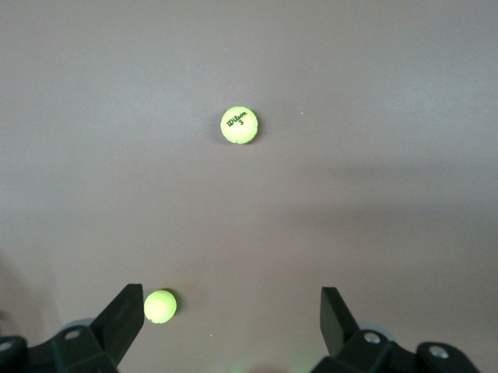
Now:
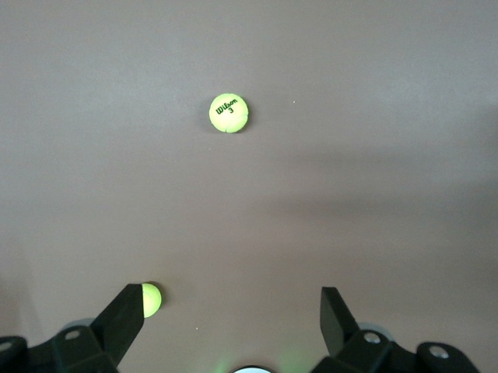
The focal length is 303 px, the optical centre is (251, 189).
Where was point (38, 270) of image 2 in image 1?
[61, 276]
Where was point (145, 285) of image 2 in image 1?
[161, 292]
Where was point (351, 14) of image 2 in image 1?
[355, 28]
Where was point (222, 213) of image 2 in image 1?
[234, 221]
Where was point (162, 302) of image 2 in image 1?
[177, 309]
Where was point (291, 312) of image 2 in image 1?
[303, 320]
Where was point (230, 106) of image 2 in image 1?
[240, 119]
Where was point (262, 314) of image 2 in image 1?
[275, 321]
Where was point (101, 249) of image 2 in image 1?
[119, 256]
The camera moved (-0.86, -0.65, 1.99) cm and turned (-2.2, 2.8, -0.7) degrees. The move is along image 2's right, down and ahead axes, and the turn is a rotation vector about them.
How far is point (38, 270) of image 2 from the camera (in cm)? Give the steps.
Match in image 1: (61, 276)
Lens distortion: small
Without the rotation = (61, 276) rotated by (2.2, -2.8, 0.7) degrees = (41, 264)
Shift in y = 264 - 270 = -6 px, too small to triangulate
Estimated depth: about 64.6 cm
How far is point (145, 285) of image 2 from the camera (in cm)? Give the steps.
Match in image 1: (161, 292)
Lens distortion: small
Without the rotation = (161, 292) rotated by (2.2, -2.8, 0.7) degrees = (145, 280)
Shift in y = 280 - 285 = -5 px, too small to triangulate
Estimated depth: about 62.3 cm
